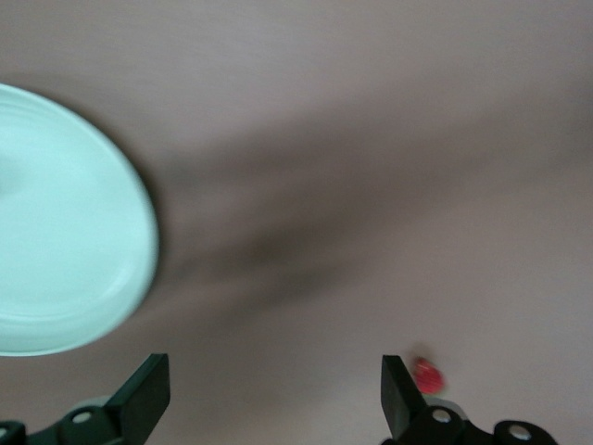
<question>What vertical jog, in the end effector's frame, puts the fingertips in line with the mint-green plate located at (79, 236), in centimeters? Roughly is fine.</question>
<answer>up 4</answer>
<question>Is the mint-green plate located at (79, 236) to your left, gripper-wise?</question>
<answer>Yep.</answer>
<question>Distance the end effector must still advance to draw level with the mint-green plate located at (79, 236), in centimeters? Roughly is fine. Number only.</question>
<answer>11</answer>
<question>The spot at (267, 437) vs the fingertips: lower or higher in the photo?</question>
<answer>Lower.</answer>
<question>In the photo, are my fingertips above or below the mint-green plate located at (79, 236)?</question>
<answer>Below.</answer>
